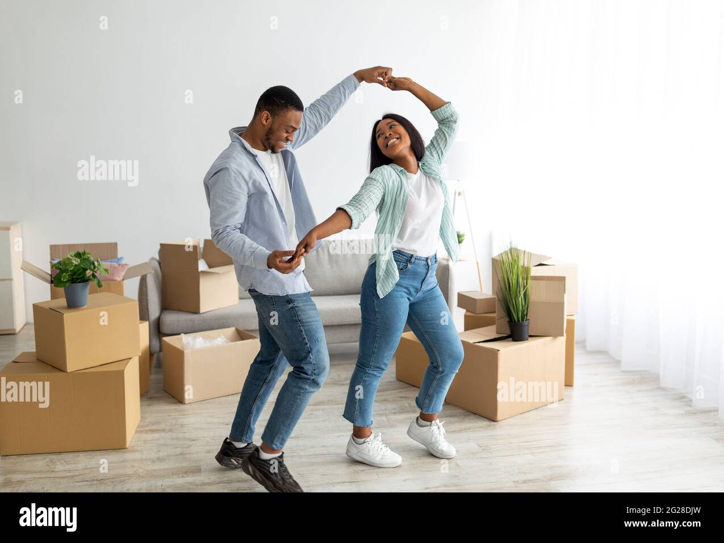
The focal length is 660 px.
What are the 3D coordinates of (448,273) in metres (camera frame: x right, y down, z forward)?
(0.53, 0.01, 4.09)

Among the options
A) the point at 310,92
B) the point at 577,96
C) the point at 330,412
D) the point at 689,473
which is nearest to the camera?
the point at 689,473

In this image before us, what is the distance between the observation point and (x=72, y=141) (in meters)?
4.99

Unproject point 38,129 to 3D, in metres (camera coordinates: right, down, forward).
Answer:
(-2.41, -1.06, 4.94)

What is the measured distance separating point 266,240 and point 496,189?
400 cm

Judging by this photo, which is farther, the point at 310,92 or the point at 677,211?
the point at 310,92

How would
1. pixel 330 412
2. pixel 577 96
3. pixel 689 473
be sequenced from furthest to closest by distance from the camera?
pixel 577 96 → pixel 330 412 → pixel 689 473

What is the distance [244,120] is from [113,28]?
1.16 metres

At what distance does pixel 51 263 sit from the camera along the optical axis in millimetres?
2959

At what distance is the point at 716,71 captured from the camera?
3.15m

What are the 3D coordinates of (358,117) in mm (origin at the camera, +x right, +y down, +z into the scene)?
(-28, -1268, 5453)

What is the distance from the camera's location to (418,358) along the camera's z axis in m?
3.48

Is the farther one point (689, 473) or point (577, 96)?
point (577, 96)

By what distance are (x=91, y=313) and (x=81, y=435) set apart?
1.63ft

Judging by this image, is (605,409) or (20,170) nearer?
(605,409)

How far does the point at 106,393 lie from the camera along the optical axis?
8.69ft

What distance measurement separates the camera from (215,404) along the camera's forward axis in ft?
10.6

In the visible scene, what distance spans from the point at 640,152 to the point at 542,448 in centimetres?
199

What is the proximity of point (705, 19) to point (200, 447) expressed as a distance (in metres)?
3.07

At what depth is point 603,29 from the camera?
13.5 feet

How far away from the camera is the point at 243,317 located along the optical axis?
150 inches

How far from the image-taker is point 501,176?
559 centimetres

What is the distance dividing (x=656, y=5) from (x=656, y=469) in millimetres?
2517
